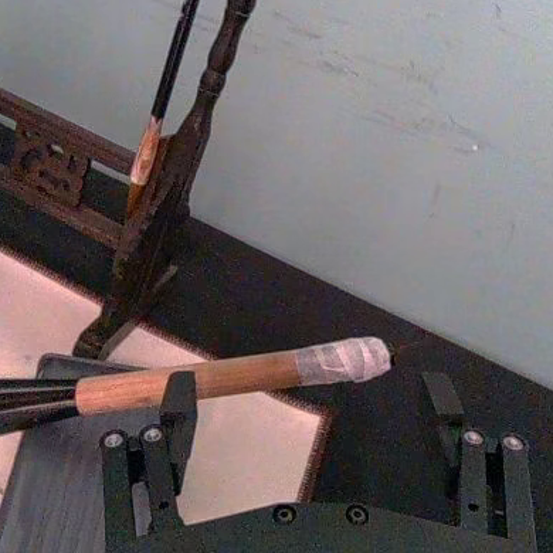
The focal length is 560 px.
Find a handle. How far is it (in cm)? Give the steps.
Pixel: (358, 360)
Opposite edges: (76, 395), (388, 355)
Apparent span = sqrt((388 - 76)^2 + (395 - 355)^2) = 315 px
Physical span ≈ 11.3 cm
Distance = focal length * physical span / apparent span = 560 * 11.3 / 315 = 20.1 cm
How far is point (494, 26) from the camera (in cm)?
38.1
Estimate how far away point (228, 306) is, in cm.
39.8
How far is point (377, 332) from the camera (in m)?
0.436
